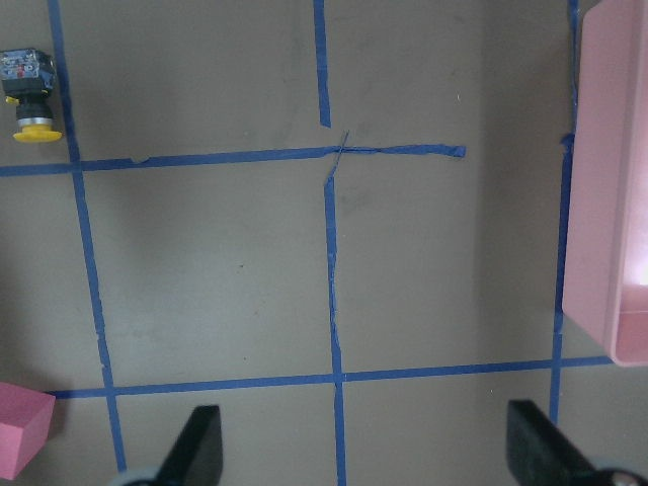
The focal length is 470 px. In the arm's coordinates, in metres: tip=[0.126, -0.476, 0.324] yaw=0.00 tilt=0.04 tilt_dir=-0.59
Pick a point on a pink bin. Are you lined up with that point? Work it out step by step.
Pink bin: pixel (605, 272)
Spot straight below the gripper: (330, 262)
Offset right in the image ≈ 0.232 m
Offset up in the image ≈ -0.002 m
Image right, in the arm's axes = (cos(yaw), sin(yaw)) = (cos(0.00), sin(0.00)) = (1.000, 0.000)
Image up, in the arm's axes = (-sin(yaw), cos(yaw)) = (0.000, 1.000)
Move = offset right * image right + offset up * image up = 0.232 * (1.000, 0.000) + (-0.002) * (0.000, 1.000) = (0.232, -0.002) m
Goal = tip + move = (0.126, -0.476) + (0.232, -0.002) = (0.358, -0.478) m
Distance to move = sqrt(0.232^2 + (-0.002)^2) = 0.232 m
Lined up (within 0.02 m)? 0.232 >= 0.02, so no
